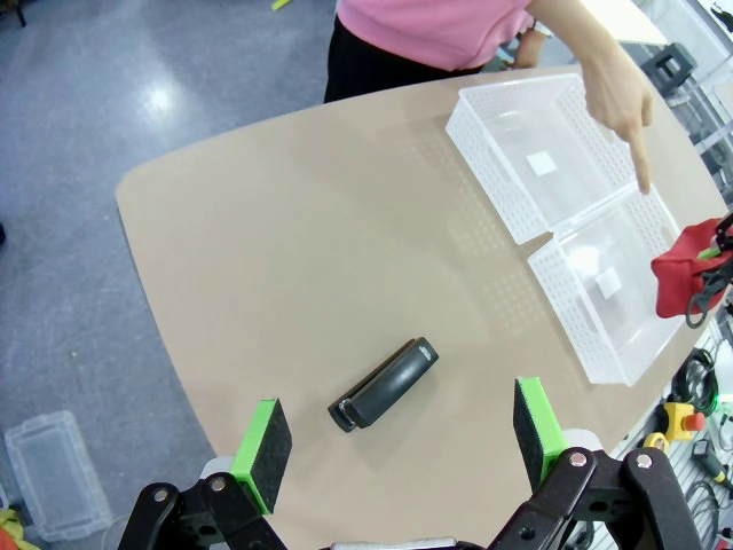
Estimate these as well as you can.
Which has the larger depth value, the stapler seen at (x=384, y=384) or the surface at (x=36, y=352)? The surface at (x=36, y=352) lies farther out.
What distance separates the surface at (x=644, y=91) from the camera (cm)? About 36.5cm from the camera.
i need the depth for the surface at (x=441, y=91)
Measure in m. 0.578m, roughly.
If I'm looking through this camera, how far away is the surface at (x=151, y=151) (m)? Estimated at 1.376m.
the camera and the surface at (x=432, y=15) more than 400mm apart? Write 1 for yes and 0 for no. 1
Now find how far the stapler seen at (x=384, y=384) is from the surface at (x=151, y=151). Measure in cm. Close to 142.5cm.
